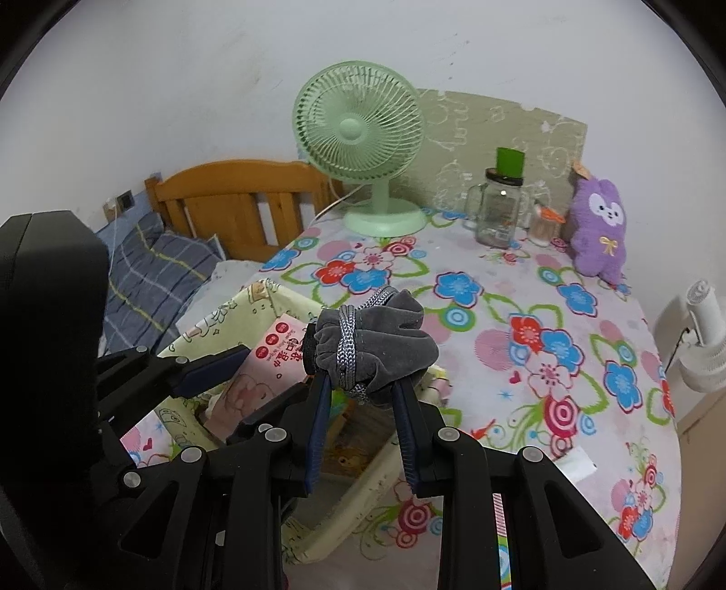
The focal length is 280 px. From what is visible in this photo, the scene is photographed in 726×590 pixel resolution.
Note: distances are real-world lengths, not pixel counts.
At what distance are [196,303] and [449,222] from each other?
0.576 metres

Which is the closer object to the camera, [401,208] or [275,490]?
[275,490]

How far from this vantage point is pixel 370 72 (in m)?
0.295

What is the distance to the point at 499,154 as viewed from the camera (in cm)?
38.2

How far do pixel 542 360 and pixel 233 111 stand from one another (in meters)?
0.946

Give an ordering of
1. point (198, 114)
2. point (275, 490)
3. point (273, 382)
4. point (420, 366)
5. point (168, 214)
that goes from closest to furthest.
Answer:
point (275, 490) < point (420, 366) < point (273, 382) < point (198, 114) < point (168, 214)

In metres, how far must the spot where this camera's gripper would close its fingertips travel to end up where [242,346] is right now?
0.085

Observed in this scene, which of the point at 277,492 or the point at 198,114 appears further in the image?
the point at 198,114

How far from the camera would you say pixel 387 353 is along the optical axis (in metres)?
0.119

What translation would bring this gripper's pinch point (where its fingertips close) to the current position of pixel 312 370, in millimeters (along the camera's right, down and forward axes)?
(-24, -8, 0)

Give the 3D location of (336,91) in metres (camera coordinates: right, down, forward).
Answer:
(-0.036, -0.329, 0.324)

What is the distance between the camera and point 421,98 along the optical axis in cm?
46.1

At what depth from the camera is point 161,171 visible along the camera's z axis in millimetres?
873

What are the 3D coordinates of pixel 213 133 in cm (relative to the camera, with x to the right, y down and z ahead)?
(-47.7, -57.7, 67.9)

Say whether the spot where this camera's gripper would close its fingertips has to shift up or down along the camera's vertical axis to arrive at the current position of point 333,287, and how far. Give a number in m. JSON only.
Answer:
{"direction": "up", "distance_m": 0.071}

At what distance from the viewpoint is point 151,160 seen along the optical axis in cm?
84.8

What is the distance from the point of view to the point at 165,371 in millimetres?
117

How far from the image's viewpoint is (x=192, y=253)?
83.4cm

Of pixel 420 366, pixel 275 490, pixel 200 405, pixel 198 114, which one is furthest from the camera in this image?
pixel 198 114

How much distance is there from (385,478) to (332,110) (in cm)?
45.1

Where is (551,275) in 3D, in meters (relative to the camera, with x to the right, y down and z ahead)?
(0.340, -0.063, 0.412)

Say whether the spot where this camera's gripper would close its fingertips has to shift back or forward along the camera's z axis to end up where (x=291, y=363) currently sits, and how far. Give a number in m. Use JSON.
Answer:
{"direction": "forward", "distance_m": 0.033}

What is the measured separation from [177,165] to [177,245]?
13.36 inches

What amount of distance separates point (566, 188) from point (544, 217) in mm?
135

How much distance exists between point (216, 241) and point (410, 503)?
3.314ft

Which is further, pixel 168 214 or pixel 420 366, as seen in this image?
pixel 168 214

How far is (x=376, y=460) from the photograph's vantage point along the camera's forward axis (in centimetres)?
13.8
